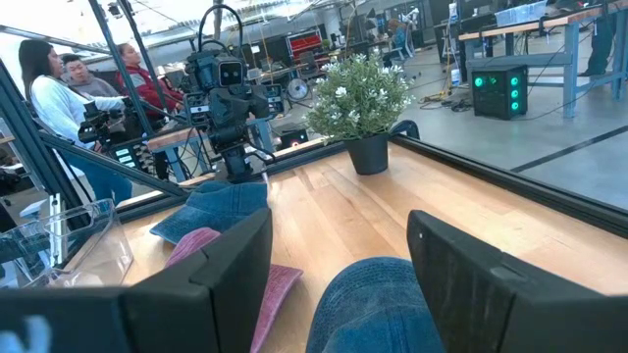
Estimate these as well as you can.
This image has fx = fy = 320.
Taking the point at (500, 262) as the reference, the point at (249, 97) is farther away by 50 centimetres.
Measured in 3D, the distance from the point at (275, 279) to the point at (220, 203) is 25 centimetres.
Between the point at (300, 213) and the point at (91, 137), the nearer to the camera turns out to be the point at (300, 213).
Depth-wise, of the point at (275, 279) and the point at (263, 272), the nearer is the point at (263, 272).
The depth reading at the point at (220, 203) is 56 centimetres.
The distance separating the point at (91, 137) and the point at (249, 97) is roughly 179 centimetres.
